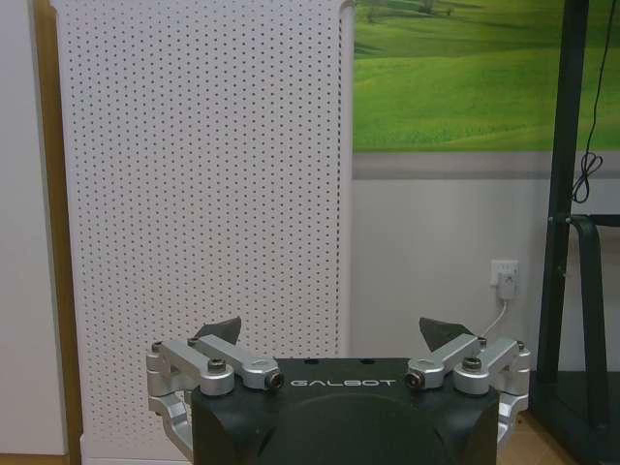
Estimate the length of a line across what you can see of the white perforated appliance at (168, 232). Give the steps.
Actual size: about 54.5 cm
Edge pixels: (71, 232), (349, 232)
Apparent size = 349 - 71 = 278 px
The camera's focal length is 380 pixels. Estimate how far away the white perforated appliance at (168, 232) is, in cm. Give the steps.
Distance = focal length * actual size / apparent size = 380 * 54.5 / 278 = 74.5 cm
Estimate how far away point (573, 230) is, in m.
1.19
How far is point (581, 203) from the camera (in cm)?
119.1
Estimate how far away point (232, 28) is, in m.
0.68
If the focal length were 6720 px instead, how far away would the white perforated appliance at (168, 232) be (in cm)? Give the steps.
Distance = focal length * actual size / apparent size = 6720 * 54.5 / 278 = 1317.4 cm
